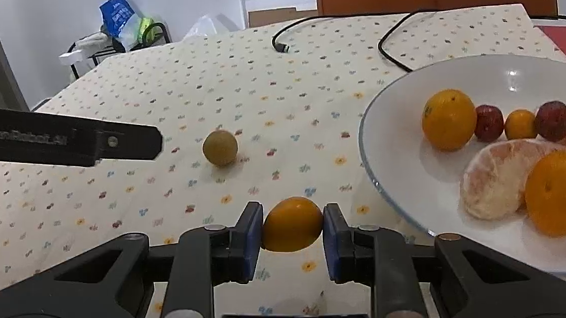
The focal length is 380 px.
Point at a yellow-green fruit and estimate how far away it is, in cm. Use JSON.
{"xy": [221, 144], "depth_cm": 26.3}
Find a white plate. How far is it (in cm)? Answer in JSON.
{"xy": [417, 178], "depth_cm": 20.8}
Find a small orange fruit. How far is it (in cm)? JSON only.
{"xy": [563, 185], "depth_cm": 14.1}
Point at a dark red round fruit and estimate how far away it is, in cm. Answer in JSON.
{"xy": [555, 119], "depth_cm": 18.6}
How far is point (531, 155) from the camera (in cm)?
18.2
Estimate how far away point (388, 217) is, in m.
0.199
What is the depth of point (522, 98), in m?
0.243
